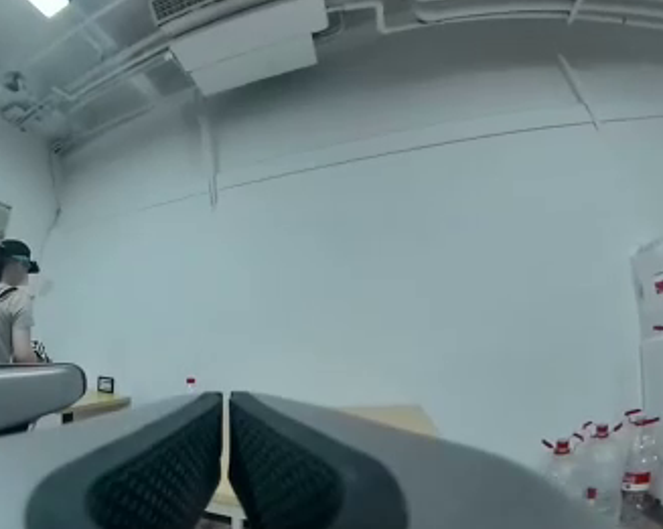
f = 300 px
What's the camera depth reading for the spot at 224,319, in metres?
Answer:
1.79 metres
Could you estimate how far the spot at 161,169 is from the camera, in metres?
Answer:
2.09 metres
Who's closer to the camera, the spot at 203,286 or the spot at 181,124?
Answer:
the spot at 203,286
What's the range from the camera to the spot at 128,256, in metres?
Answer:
1.95 metres
